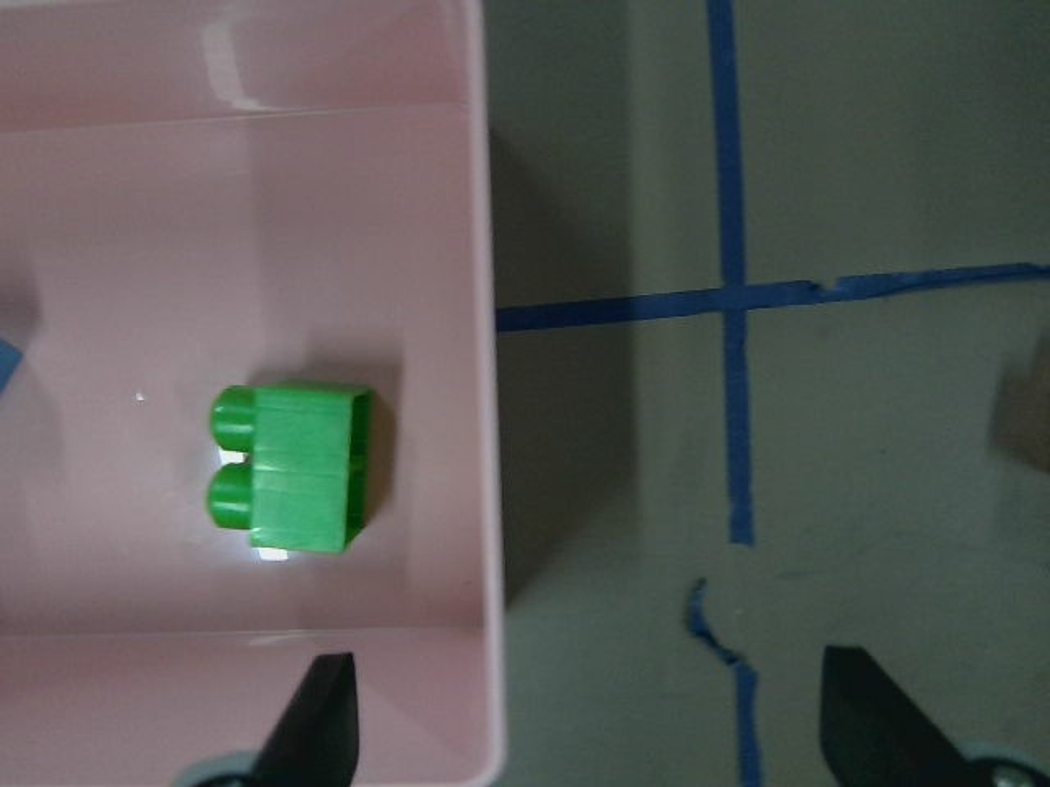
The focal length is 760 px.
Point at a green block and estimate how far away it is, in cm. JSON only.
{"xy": [297, 492], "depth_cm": 29.5}
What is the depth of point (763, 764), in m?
0.337
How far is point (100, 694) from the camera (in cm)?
29.6
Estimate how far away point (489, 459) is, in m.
0.226
